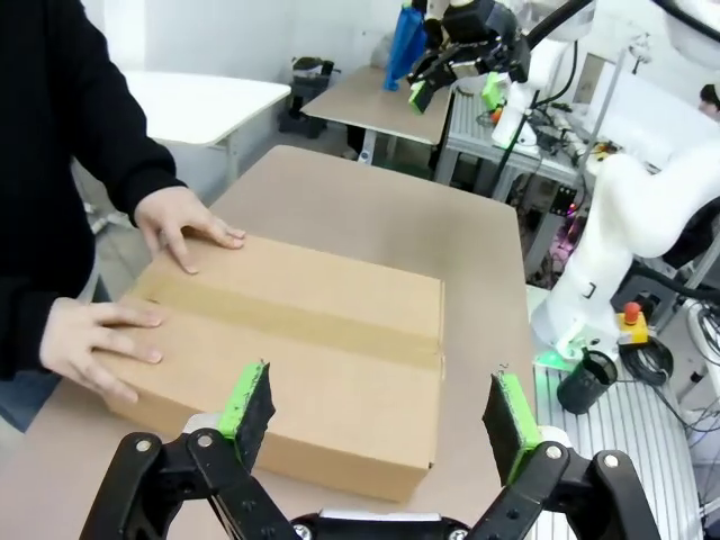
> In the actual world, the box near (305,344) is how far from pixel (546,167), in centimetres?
148.7 cm
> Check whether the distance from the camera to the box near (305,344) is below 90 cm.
yes
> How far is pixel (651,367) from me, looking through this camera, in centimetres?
73.6 cm
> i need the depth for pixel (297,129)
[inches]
105.2 in
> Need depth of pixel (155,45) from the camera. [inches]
60.7 in
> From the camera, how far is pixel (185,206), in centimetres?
47.2 cm
